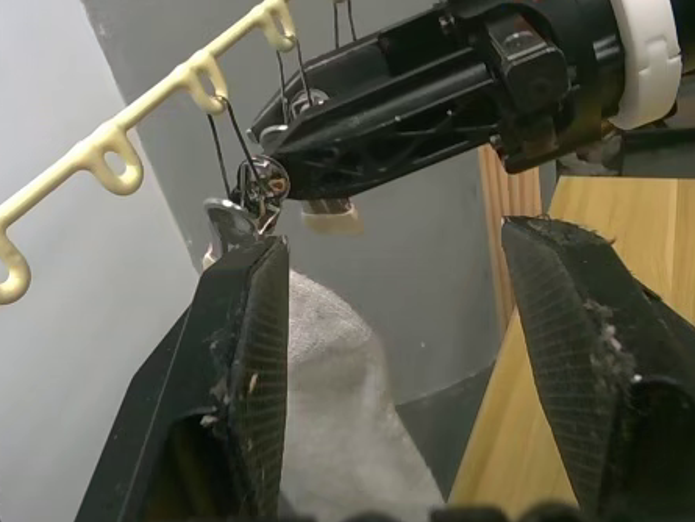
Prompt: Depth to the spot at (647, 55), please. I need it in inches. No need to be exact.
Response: About 5 inches.

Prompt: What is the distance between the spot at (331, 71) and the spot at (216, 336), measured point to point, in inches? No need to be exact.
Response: About 4 inches.

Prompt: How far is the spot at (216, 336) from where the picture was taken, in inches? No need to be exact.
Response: About 3 inches.

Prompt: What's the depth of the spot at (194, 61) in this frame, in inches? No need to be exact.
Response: About 6 inches.

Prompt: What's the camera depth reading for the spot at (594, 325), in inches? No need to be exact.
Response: About 3 inches.

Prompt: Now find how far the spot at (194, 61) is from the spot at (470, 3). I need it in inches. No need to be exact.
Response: About 3 inches.

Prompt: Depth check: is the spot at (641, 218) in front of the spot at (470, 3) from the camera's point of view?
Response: No.

